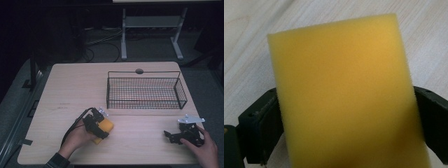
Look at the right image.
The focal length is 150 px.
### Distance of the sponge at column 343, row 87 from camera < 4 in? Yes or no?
yes

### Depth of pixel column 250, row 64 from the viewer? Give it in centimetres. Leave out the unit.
10.4

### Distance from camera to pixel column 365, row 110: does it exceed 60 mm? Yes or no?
yes

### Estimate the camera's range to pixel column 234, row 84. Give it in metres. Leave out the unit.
0.102

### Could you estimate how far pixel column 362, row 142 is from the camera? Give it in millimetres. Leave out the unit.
77

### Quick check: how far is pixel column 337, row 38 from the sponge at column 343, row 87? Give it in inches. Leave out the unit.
1.0

